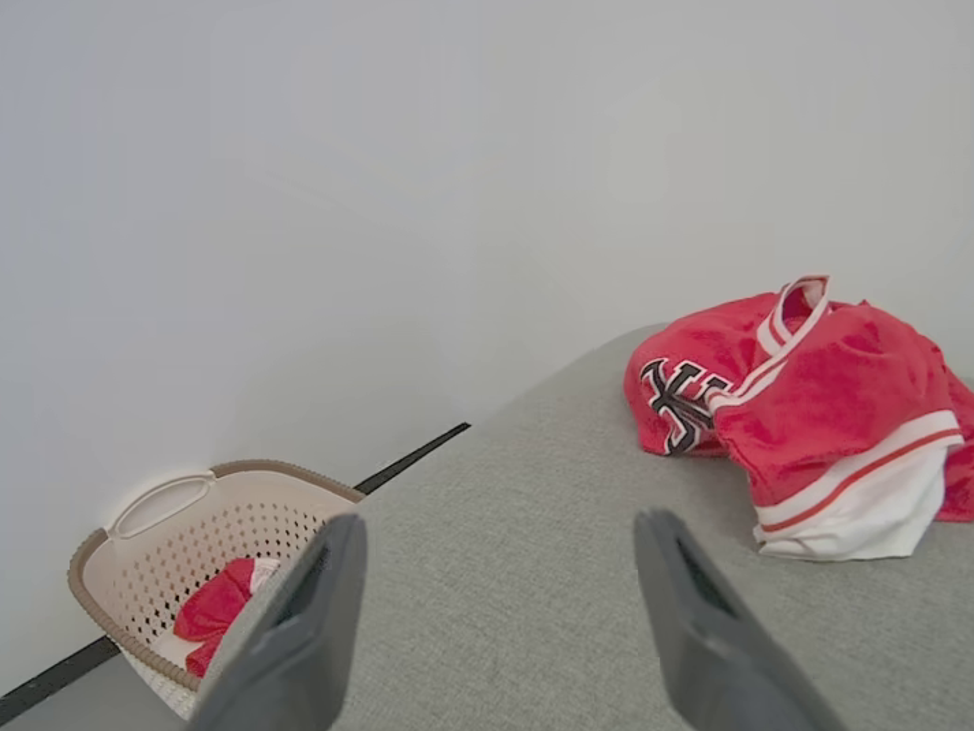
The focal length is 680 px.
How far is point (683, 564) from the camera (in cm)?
9.1
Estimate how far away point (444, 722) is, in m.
0.252
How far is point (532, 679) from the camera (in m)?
0.263
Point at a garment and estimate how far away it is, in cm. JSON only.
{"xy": [820, 414], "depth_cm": 30.5}
